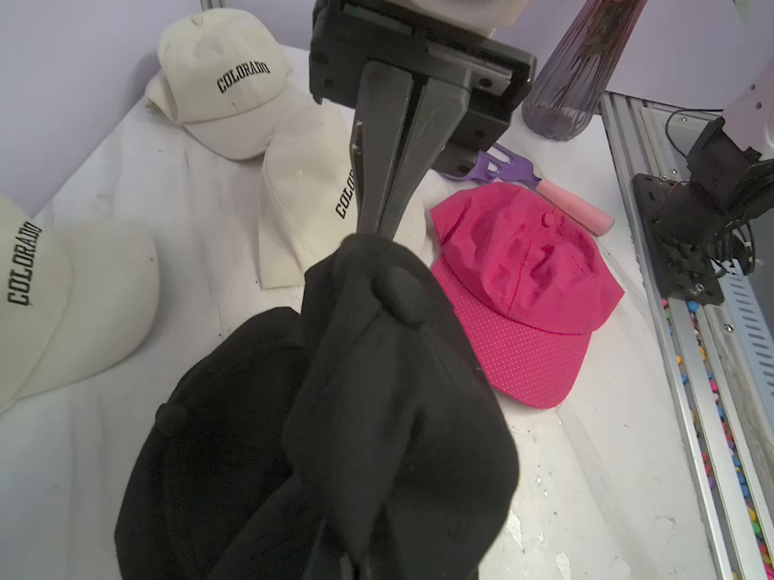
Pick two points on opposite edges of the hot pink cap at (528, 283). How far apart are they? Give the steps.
Real size ≈ 21.7 cm
Endpoints: (479, 187), (576, 375)
Size in the image = sqrt((576 - 479)^2 + (375 - 187)^2) = 212 px
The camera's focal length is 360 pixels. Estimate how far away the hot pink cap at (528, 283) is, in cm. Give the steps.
Depth = focal length * real size / size in the image = 360 * 21.7 / 212 = 36.8 cm
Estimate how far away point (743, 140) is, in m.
0.35
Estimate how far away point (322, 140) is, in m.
0.39
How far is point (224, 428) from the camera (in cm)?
22.1
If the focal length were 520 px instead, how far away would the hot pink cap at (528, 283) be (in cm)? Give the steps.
Depth = focal length * real size / size in the image = 520 * 21.7 / 212 = 53.2 cm
